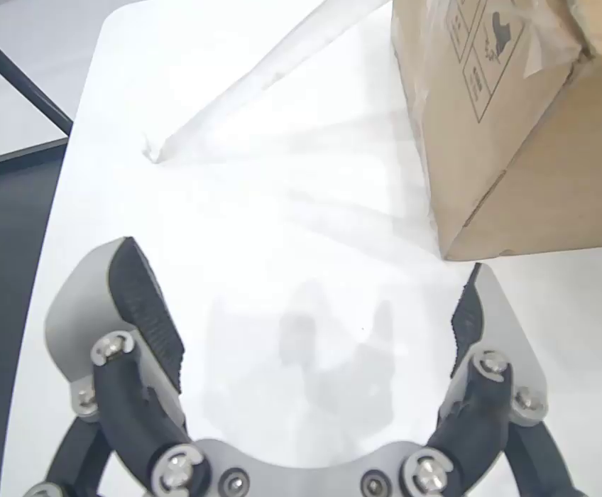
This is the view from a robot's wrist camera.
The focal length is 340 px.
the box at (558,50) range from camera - 9 centimetres
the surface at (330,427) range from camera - 21 centimetres
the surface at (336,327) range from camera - 22 centimetres
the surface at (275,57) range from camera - 19 centimetres
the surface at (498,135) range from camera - 14 centimetres
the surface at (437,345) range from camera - 21 centimetres
